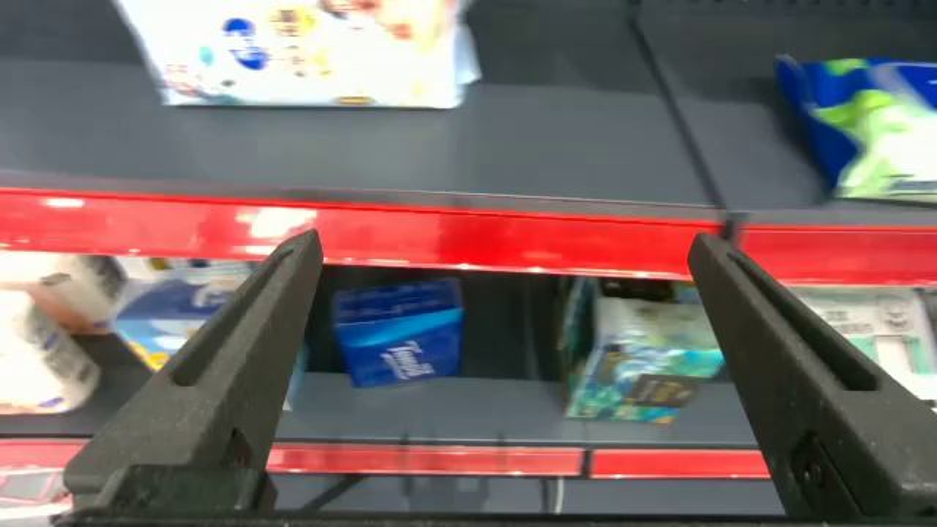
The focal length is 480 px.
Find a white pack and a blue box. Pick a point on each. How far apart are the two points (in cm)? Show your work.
White pack: pixel (300, 53), depth ≈ 30.8 cm
Blue box: pixel (398, 330), depth ≈ 55.4 cm
Difference in the image plane ≈ 21.5 cm
Depth difference = 55.4 - 30.8 = 24.6 cm
Total distance = √(difference in the image plane² + depth difference²) = √(21.5² + 24.6²) = 32.7 cm
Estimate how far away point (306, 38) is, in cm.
30.2
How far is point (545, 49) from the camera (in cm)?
42.3
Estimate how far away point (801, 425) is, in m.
0.08
